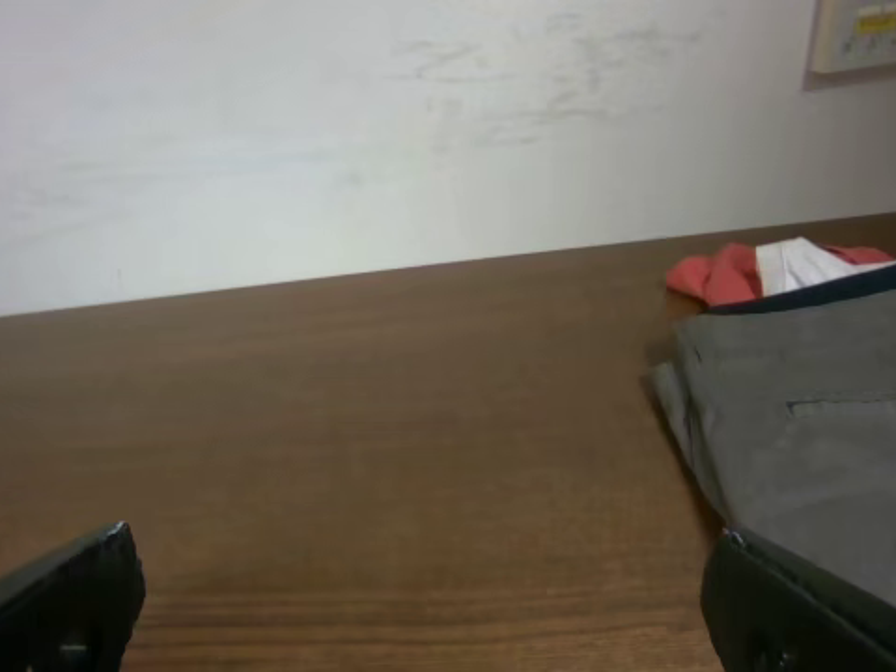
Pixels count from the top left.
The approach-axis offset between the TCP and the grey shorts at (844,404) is 21 cm.
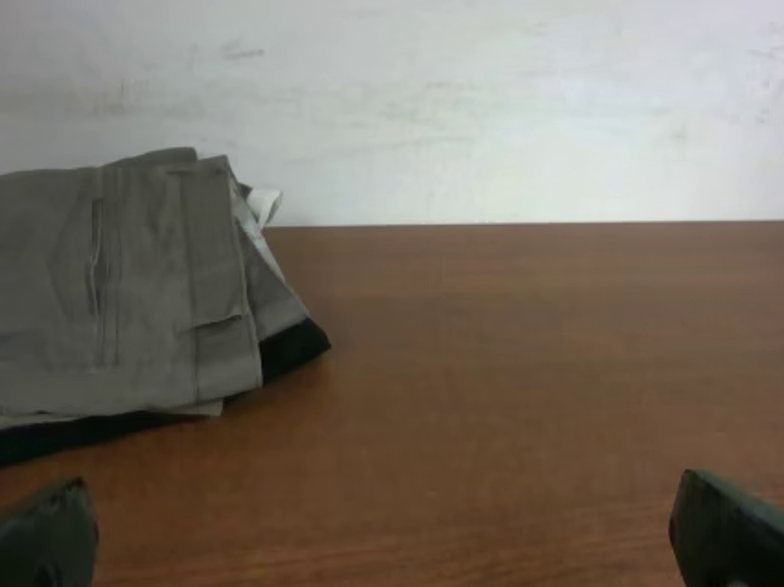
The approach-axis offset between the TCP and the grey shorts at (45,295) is 26 cm.
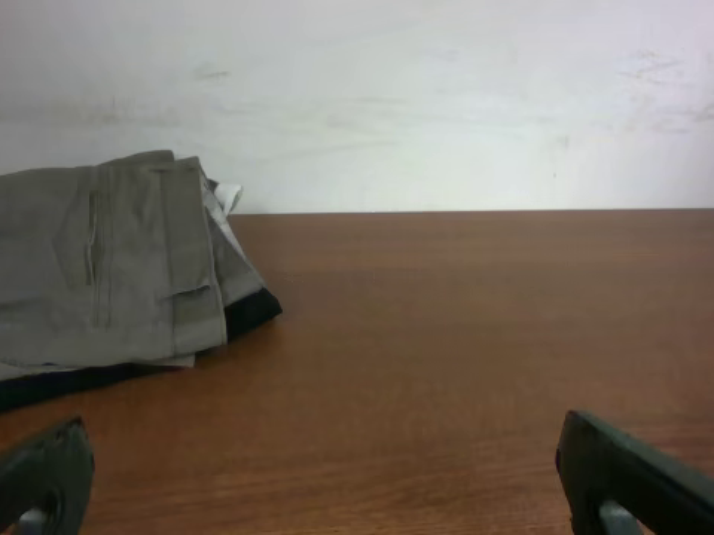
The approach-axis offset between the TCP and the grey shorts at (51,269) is 26 cm.
